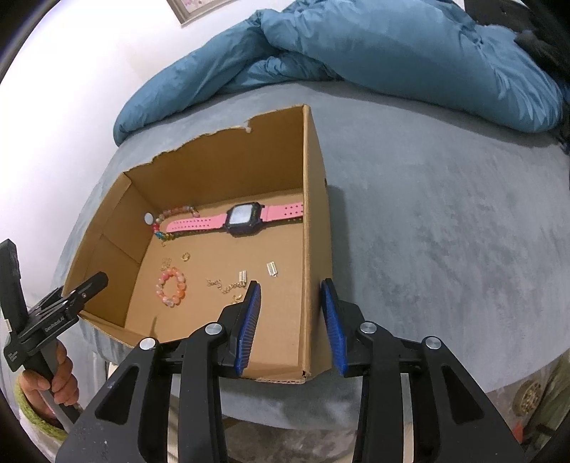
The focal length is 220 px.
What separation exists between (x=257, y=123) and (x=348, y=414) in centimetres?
28.4

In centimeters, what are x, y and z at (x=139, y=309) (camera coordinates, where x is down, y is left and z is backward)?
(10.4, 21.0, -23.9)

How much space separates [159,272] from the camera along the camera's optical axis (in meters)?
0.26

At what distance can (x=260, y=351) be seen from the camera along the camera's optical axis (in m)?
0.18

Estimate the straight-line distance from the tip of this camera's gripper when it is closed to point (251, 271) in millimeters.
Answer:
106

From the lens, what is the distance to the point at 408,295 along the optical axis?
170 millimetres

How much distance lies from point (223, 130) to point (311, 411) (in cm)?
28.5

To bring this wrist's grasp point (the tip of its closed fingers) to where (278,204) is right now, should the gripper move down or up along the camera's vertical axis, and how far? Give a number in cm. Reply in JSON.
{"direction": "up", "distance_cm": 7.3}

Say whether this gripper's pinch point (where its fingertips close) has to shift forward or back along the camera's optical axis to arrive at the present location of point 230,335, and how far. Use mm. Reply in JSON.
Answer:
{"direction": "back", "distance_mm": 53}

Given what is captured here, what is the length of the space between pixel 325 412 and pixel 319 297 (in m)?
0.12

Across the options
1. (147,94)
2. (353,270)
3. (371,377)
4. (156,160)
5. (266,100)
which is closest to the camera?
(371,377)

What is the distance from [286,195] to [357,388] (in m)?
0.22

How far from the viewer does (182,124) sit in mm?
568

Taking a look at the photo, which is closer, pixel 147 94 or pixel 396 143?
pixel 396 143

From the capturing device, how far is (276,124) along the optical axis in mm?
203

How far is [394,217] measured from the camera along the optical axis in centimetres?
21.7

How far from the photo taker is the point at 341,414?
132 millimetres

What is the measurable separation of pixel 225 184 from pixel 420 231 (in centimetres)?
23.8

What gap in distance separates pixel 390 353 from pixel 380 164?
253 mm

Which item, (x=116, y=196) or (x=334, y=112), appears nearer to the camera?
(x=116, y=196)

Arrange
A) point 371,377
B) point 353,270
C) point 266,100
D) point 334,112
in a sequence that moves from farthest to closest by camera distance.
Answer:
point 266,100, point 334,112, point 353,270, point 371,377

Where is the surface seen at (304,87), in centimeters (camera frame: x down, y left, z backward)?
(-37.0, -3.4, -46.1)

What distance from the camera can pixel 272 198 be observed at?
0.27 metres

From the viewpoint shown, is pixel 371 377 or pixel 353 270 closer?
pixel 371 377

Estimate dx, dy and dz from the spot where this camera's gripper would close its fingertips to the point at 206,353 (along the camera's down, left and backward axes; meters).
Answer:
(0.004, 0.030, 0.066)

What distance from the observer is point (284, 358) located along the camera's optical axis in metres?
0.17

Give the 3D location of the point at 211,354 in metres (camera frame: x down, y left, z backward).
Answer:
(0.043, 0.028, -0.066)
